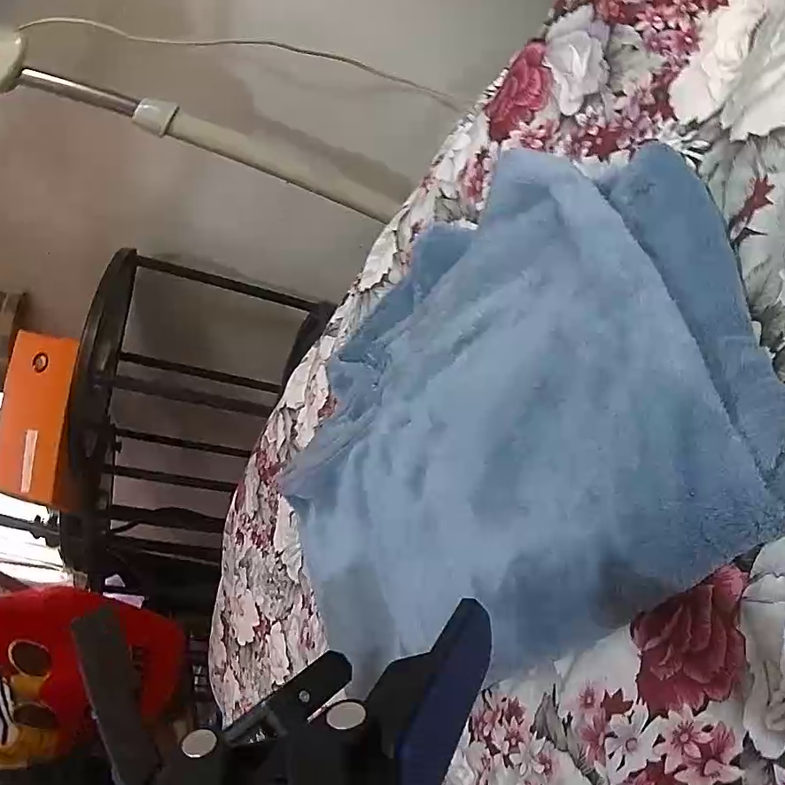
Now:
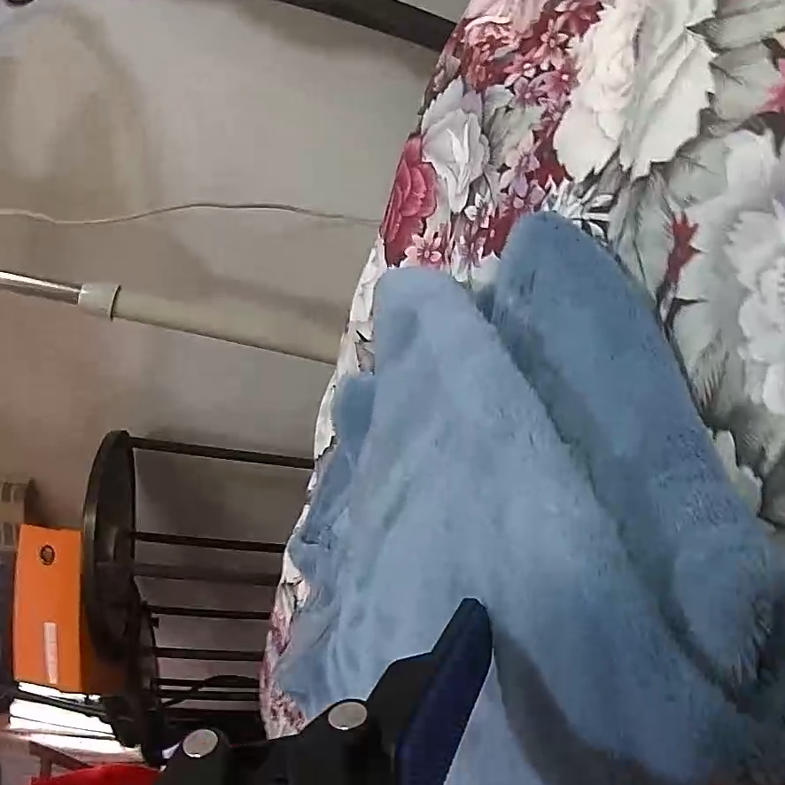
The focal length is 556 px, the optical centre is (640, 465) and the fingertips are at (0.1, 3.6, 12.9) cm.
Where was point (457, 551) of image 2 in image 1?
[548, 368]
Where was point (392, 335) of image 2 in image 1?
[509, 199]
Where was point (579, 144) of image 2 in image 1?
[690, 97]
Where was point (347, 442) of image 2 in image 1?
[417, 279]
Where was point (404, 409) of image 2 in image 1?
[496, 260]
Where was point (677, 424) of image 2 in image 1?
[736, 308]
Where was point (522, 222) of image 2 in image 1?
[633, 142]
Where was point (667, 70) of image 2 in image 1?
[776, 70]
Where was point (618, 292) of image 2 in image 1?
[710, 213]
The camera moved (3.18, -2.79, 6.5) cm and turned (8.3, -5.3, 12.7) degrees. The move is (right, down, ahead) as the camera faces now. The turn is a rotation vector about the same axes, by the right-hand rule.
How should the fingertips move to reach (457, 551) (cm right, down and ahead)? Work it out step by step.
In image 1: (548, 368)
Lens distortion: small
Corrected for the turn = (548, 368) rotated by (-8.3, 5.3, -12.7) degrees = (591, 466)
Disparity in x = 591 - 457 = 134 px
Pixels from centre = 591 - 640 = -49 px
Depth = (focal length * move right - pixels from centre * move ahead) / disparity = (556 * 3.18 - (-49) * 6.5) / 134 = (1768.08 - (-318.5)) / 134 = 2086.58 / 134 = 15.6 cm
Right of the camera ≈ -5.4 cm
Down from the camera ≈ 2.5 cm
From the fingertips = (right, down, depth) - fingertips = (-5.4, 2.5, 15.6) - (0.1, 3.6, 12.9) = (-5.5, -1.1, 2.7) cm
Between the fingers? no
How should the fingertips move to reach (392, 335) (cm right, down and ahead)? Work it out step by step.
In image 1: (509, 199)
Lens distortion: noticeable, but triangulation still works here
Corrected for the turn = (509, 199) rotated by (-8.3, 5.3, -12.7) degrees = (525, 323)
Disparity in x = 525 - 392 = 133 px
Pixels from centre = 525 - 640 = -115 px
Depth = (focal length * move right - pixels from centre * move ahead) / disparity = (556 * 3.18 - (-115) * 6.5) / 133 = (1768.08 - (-747.5)) / 133 = 2515.58 / 133 = 18.9 cm
Right of the camera ≈ -9.2 cm
Down from the camera ≈ -4.9 cm
From the fingertips = (right, down, depth) - fingertips = (-9.2, -4.9, 18.9) - (0.1, 3.6, 12.9) = (-9.3, -8.5, 6.0) cm
Between the fingers? no
